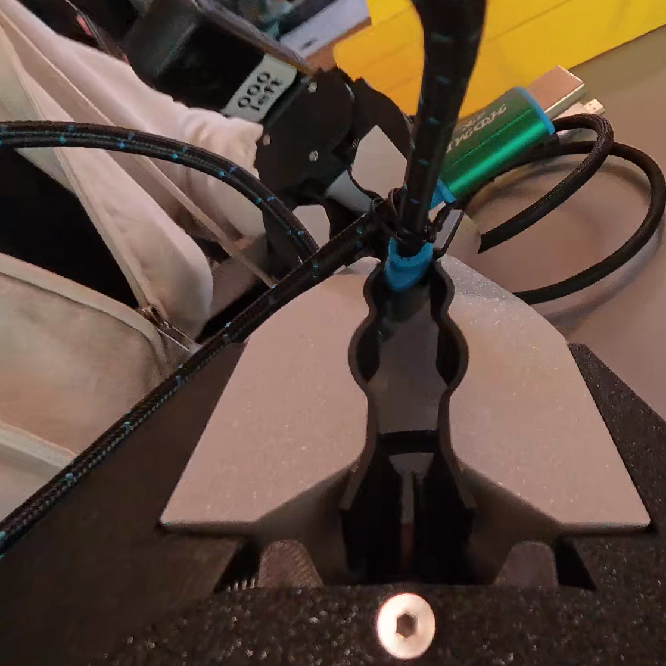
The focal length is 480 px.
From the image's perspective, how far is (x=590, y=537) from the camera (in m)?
0.06

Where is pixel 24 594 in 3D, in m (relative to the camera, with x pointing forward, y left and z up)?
(0.066, 0.034, -0.030)

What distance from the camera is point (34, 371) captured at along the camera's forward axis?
0.24m

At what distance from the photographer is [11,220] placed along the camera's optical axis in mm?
276

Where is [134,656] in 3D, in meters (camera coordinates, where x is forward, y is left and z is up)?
(0.054, 0.018, -0.031)

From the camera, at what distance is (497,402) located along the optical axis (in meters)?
0.08

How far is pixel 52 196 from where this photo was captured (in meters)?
0.29

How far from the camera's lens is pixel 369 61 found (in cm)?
36.2

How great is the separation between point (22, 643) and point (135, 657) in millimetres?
15

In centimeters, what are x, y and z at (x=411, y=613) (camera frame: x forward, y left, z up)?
(5.4, -0.9, -3.0)

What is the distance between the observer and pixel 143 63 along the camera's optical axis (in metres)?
0.21

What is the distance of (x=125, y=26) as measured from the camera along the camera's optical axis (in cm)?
67.7

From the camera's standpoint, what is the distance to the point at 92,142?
0.14 metres

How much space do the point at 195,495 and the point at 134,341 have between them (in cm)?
22.3
